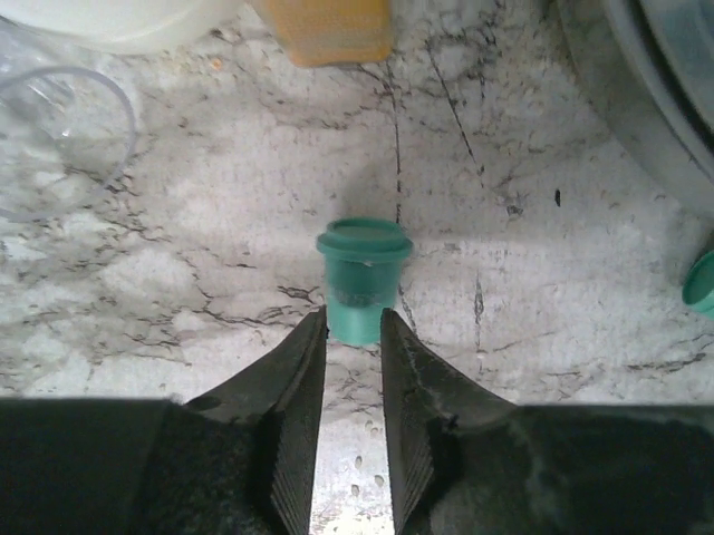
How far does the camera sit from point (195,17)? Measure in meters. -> 0.160 m
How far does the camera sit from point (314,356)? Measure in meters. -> 0.109 m
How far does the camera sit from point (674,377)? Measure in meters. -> 0.180 m
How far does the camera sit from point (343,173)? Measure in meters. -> 0.182 m
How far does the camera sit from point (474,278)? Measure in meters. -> 0.182 m
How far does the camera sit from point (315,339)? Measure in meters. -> 0.115 m
